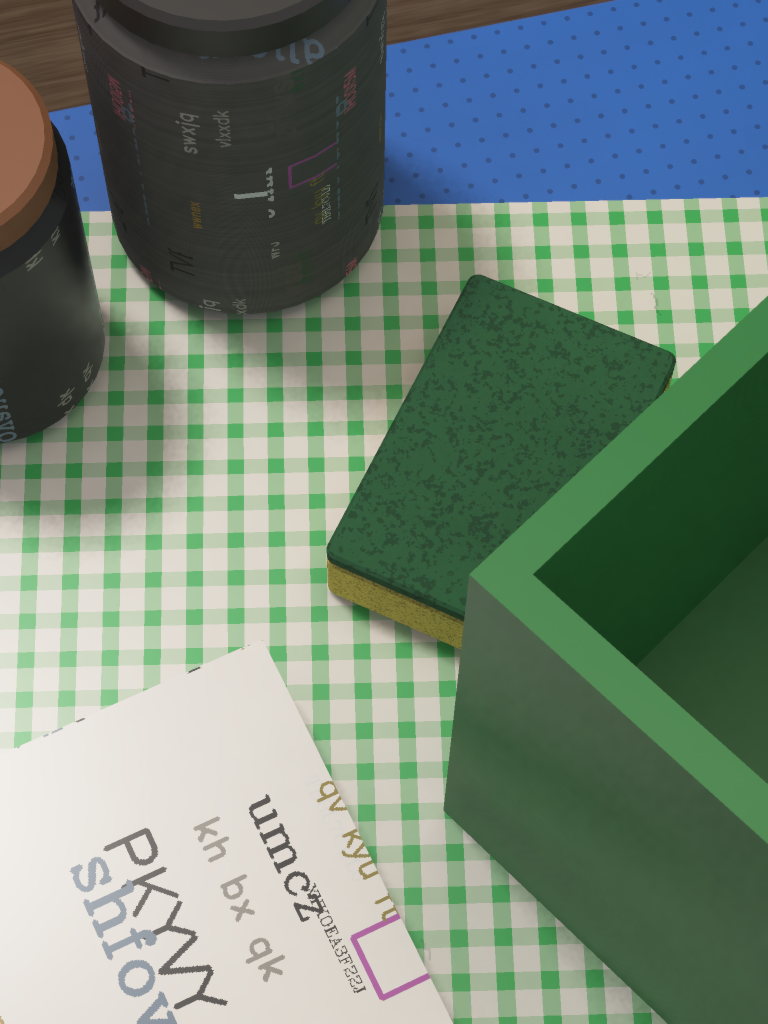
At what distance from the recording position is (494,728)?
552mm

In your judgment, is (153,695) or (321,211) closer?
(153,695)

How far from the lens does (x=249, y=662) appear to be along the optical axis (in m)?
0.63

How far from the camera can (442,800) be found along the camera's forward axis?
0.64 meters

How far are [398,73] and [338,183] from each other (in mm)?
109

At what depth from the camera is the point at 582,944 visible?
626 millimetres

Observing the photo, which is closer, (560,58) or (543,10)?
(560,58)

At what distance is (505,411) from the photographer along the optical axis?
665mm

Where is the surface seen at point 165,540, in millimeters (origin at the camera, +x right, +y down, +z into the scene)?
(-66, 9, 678)

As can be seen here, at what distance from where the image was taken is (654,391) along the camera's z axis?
26.31 inches

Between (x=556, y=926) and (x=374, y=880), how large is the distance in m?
0.06

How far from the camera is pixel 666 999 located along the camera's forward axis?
1.973ft

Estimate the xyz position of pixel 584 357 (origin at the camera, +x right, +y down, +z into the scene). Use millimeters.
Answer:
(60, -46, 673)

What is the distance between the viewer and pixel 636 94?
751mm

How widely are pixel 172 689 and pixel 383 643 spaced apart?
0.07 metres

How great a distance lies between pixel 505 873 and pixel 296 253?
0.642 feet

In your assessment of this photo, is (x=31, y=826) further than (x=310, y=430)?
No

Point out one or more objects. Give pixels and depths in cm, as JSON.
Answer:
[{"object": "sponge", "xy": [484, 448], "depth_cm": 66.0}]
